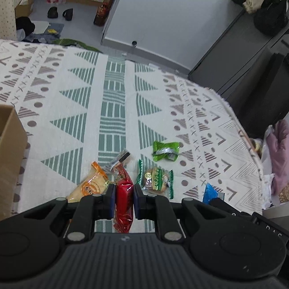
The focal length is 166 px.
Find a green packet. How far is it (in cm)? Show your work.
Position in the image: (165, 151)
Endpoints: (152, 150), (178, 152)
Size in the image = sqrt((178 - 152)^2 + (152 - 150)^2) = 26 px
Physical size ≈ 5.5 cm
Distance = focal length * physical size / size in the image = 166 * 5.5 / 26 = 35.1 cm
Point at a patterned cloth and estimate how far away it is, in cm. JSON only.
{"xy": [104, 93], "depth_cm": 37.3}
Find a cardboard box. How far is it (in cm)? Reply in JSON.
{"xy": [4, 155], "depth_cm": 15.9}
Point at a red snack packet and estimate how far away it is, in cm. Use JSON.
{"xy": [124, 200], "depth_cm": 12.8}
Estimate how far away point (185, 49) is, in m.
1.255
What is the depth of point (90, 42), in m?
1.204
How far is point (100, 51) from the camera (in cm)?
117.9
